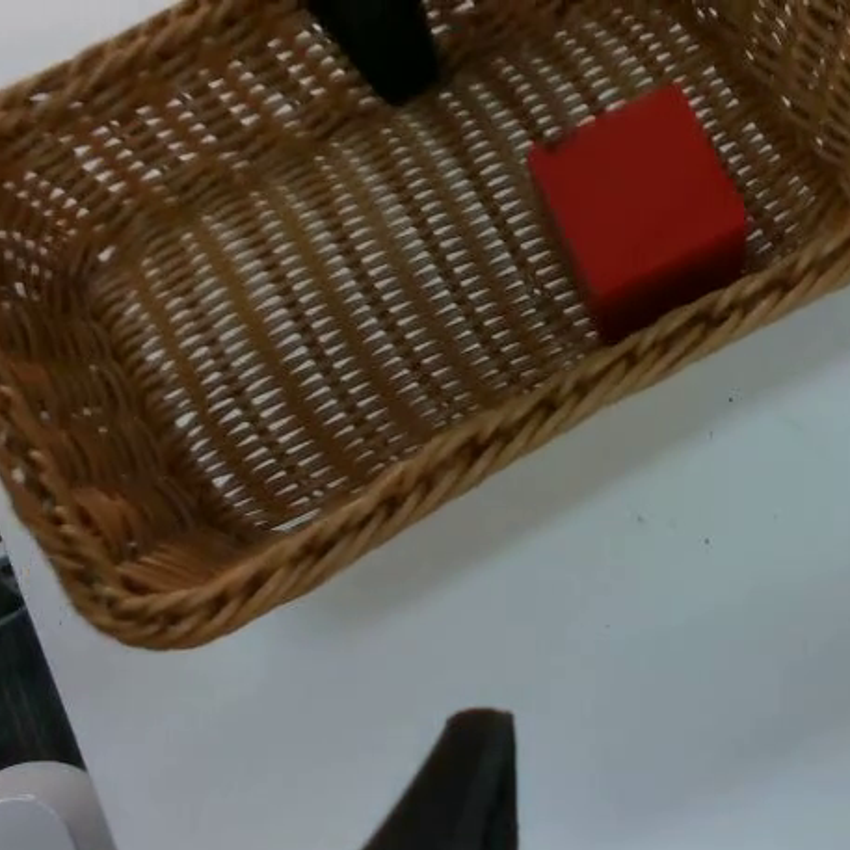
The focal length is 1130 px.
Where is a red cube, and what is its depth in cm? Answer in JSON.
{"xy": [642, 199], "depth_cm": 41.1}
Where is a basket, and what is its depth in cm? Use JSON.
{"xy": [278, 315], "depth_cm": 50.2}
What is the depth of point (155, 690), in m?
0.450
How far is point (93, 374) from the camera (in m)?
0.465
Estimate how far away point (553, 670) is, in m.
0.444
